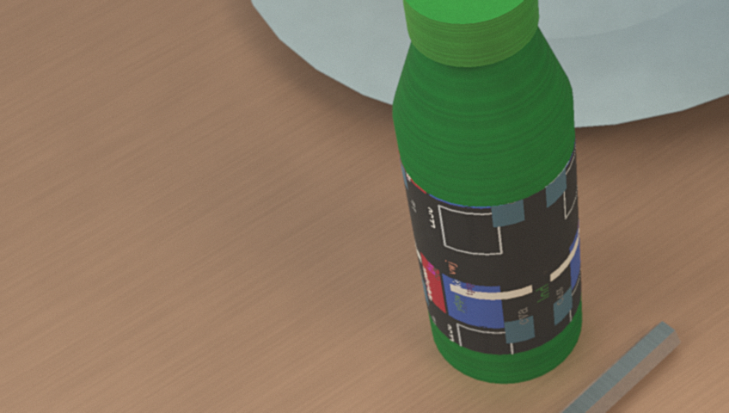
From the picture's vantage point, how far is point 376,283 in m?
0.431

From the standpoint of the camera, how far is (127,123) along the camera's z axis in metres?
0.489

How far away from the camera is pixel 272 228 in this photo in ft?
1.478

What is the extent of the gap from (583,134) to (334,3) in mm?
101

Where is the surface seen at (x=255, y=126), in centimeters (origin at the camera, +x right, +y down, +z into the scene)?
(-3.6, -2.7, 47.9)

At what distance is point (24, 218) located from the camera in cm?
46.8

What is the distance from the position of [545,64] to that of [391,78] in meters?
0.141

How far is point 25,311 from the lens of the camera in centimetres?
44.3

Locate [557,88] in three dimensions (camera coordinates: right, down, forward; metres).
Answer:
(0.045, -0.027, 0.334)

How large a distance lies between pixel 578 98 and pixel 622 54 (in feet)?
0.086

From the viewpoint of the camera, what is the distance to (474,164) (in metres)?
0.332

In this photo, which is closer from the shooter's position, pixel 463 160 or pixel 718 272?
pixel 463 160

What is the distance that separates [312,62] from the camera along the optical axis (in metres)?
0.474

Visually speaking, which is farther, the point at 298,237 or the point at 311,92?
the point at 311,92

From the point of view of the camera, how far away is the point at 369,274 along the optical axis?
434 mm

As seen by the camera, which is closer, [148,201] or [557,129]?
[557,129]
